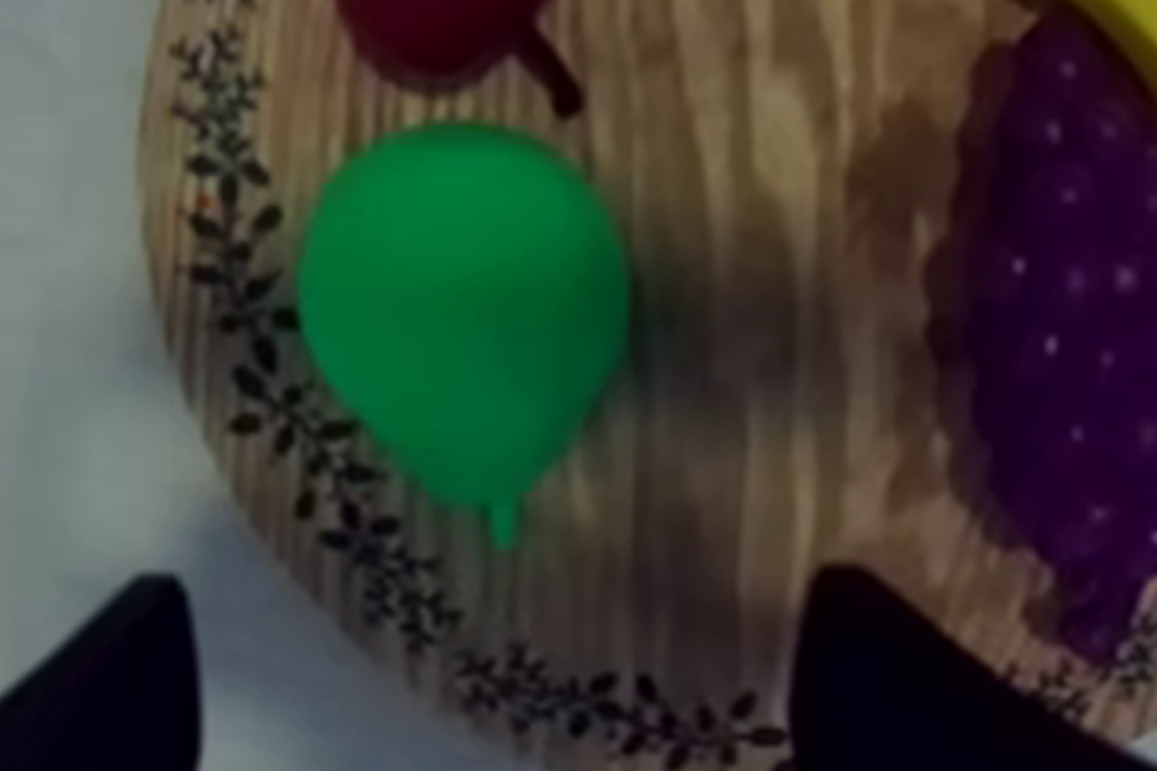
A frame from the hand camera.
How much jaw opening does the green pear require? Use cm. The true width of the green pear is 6.7 centimeters.
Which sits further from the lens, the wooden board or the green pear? For the green pear versus the wooden board, the deeper object is the wooden board.
